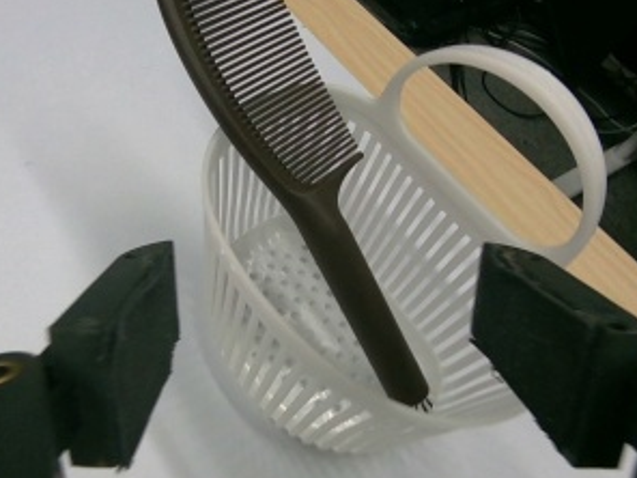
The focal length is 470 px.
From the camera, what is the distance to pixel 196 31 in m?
0.125

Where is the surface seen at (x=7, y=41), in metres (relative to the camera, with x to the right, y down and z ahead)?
(-0.200, -0.127, 0.287)

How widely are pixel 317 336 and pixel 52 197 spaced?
156mm

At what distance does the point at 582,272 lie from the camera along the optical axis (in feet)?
1.072

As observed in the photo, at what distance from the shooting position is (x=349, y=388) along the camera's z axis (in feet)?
0.405

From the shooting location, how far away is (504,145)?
37.2cm

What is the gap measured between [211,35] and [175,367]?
0.469ft

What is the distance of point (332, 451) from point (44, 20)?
0.325 meters

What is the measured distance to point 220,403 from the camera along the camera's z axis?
7.99 inches

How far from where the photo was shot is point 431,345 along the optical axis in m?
0.222

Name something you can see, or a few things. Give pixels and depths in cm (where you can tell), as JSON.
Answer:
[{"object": "comb", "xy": [289, 149]}, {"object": "white basket", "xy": [295, 343], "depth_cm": 12.6}]

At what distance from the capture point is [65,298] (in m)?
0.210

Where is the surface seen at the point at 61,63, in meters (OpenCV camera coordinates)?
(-0.165, -0.112, 0.289)

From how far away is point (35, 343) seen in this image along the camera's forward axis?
196mm

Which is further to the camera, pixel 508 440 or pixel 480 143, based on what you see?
pixel 480 143

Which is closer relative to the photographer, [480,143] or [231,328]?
[231,328]

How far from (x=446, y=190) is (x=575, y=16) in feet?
4.911

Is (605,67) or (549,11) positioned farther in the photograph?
(605,67)
